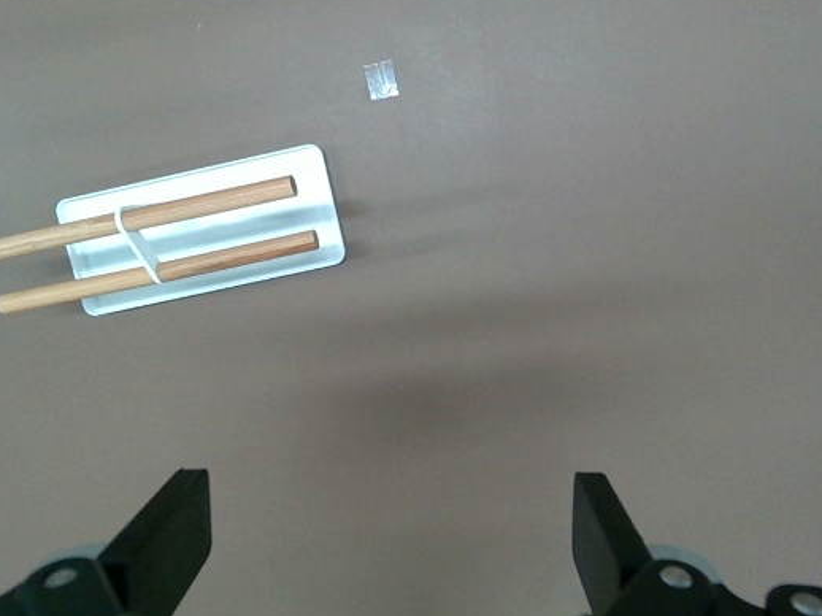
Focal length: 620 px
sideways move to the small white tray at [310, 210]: Left by 97 mm.
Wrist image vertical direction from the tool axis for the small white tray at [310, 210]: Up.
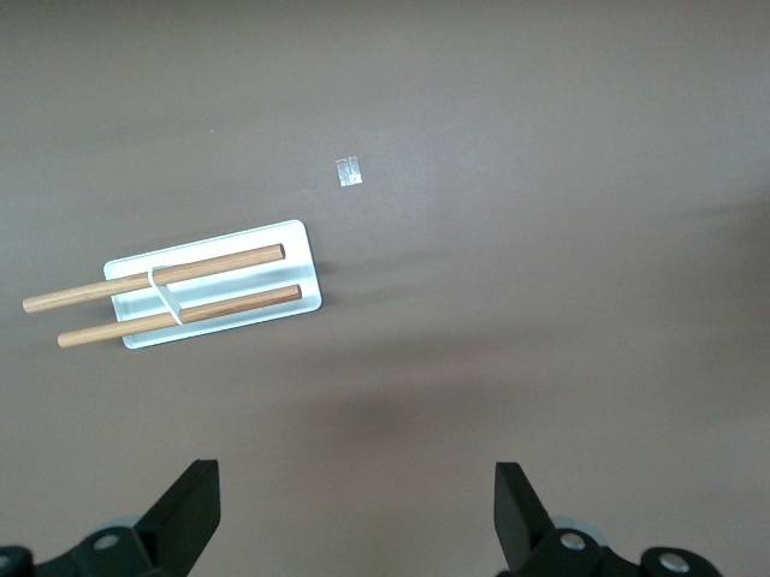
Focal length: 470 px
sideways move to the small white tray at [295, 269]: Left by 98 mm.
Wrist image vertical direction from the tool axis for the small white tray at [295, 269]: Up.
